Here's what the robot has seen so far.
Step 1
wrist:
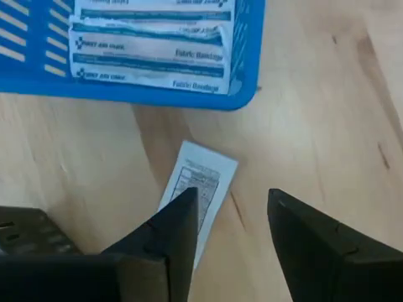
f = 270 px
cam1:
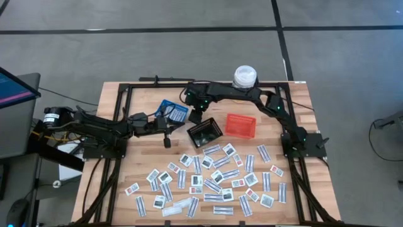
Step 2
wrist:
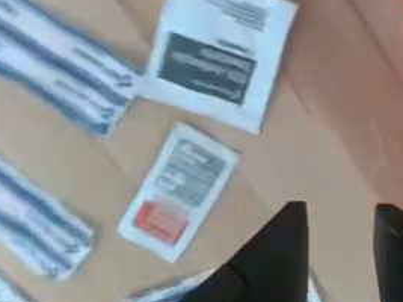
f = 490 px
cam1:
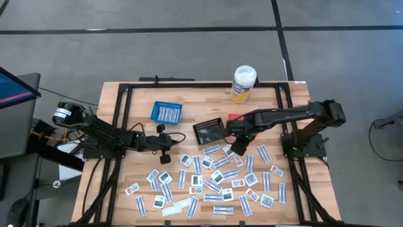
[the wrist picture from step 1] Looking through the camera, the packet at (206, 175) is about 150 mm away.
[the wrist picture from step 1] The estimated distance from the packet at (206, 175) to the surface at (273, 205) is 58 mm.
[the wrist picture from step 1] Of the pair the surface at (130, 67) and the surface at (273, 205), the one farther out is the surface at (130, 67).
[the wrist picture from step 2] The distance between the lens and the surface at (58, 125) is 225 mm.
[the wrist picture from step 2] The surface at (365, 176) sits 203 mm from the camera.
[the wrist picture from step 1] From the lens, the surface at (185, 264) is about 78 mm away.
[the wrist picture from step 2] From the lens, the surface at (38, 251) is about 244 mm away.
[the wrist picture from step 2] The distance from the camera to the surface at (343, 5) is 186 mm.
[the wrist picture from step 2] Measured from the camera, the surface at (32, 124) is 227 mm away.
